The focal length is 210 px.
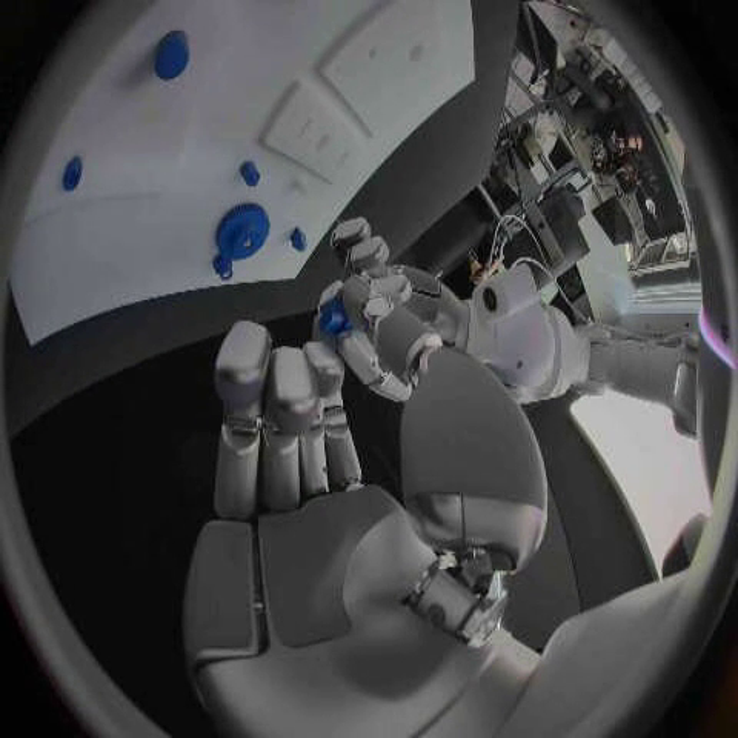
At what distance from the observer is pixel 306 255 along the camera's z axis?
31.8cm

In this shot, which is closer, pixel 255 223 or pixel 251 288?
pixel 255 223

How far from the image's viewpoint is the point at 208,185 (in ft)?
0.380

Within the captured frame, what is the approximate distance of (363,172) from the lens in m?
0.225

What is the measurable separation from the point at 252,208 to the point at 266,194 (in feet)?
0.064

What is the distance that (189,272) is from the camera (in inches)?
6.64

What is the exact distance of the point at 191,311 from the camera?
221 mm

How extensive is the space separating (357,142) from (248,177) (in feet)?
0.402

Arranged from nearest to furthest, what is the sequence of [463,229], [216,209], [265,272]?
[216,209], [265,272], [463,229]

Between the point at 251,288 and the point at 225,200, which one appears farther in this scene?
the point at 251,288

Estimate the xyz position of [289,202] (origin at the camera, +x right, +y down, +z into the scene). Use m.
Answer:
(-0.083, -0.151, 0.199)

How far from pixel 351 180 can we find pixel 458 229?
3.713 ft

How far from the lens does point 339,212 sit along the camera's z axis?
27.3 centimetres

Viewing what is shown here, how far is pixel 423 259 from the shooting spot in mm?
1234

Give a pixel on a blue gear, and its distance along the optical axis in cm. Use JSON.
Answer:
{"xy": [240, 229], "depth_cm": 16.6}

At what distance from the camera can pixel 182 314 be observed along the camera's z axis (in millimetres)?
209

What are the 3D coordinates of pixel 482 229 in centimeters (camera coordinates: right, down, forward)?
(75.9, -70.3, 107.6)

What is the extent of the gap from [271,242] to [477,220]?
4.123 feet
